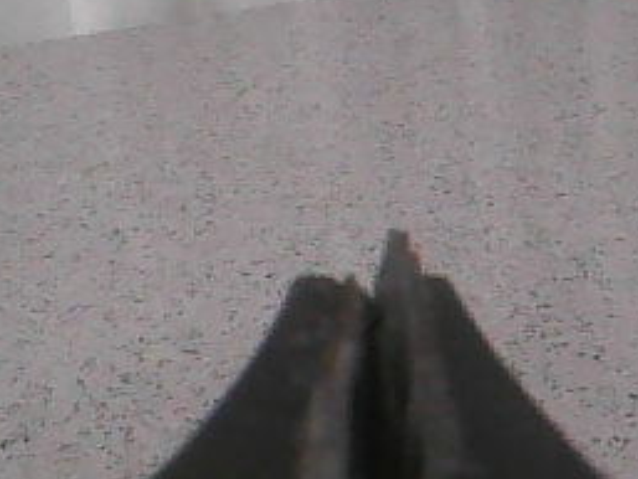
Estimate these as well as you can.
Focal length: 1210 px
Figure out whether the point at (539, 6) or the point at (58, 194) is nearer the camera.
=> point at (58, 194)
What's the spatial distance between the point at (147, 445) and the point at (636, 70) in metres?
=> 0.328
Let me know the depth of the point at (98, 440). Report lengths in metres.
=> 0.403
If I'm looking through this camera, how far away is the point at (361, 408) in metres?
=> 0.104
